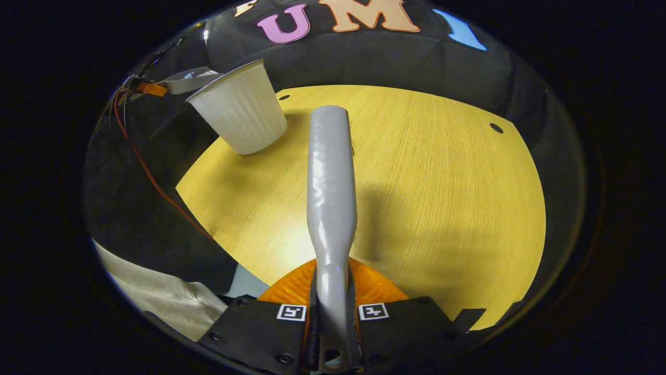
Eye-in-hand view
### What is the distance between the camera and pixel [362, 221]? Use centimeters.
roughly 22.7 cm

### What is the distance between the camera and pixel [258, 244]? Use centimeters.
roughly 24.3 cm

### What is the distance between the camera and pixel [286, 297]? Use centimeters.
roughly 8.1 cm

### What is the distance between the camera and the grey broom @ [331, 172]? Use centimeters.
roughly 10.6 cm

